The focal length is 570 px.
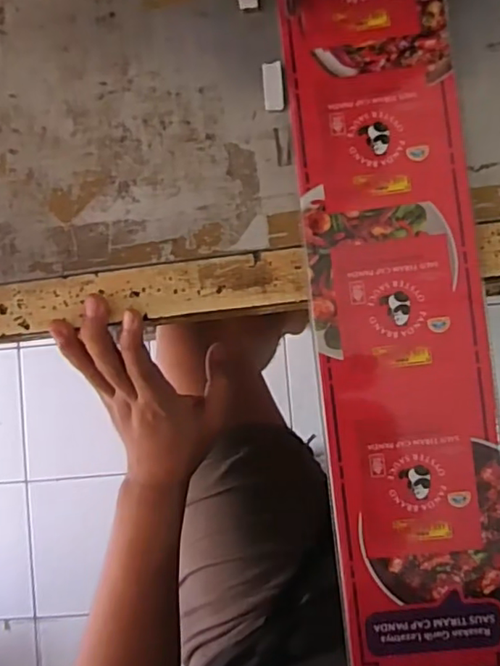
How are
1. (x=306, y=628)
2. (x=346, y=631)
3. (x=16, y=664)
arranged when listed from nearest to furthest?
(x=346, y=631) → (x=306, y=628) → (x=16, y=664)

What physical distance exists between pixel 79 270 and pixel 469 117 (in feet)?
0.883

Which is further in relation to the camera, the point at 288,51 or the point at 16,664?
the point at 16,664

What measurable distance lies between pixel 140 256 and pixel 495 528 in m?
0.282

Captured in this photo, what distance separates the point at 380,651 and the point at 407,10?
40.4 cm

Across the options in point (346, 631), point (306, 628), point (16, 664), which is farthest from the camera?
point (16, 664)

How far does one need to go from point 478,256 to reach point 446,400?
0.301 feet

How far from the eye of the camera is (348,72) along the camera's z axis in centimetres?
37.1

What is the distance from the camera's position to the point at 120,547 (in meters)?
0.461

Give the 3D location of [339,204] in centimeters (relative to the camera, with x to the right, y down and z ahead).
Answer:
(5.6, -8.0, 36.3)

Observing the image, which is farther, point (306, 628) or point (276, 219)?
point (306, 628)

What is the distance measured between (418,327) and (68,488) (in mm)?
1215

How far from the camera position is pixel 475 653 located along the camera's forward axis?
1.107 ft

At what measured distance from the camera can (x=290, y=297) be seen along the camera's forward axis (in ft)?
1.214

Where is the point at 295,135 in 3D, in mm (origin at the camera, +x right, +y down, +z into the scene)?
(29, -126, 373)

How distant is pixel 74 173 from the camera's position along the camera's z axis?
1.282 ft

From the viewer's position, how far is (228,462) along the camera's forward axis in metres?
0.605

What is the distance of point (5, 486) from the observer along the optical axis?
1343 mm

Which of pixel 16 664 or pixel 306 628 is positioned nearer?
pixel 306 628

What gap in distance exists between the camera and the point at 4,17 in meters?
0.409

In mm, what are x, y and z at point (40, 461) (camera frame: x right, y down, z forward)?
(-489, 301, 1353)

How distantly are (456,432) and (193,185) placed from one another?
0.752 ft

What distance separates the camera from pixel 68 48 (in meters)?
0.400
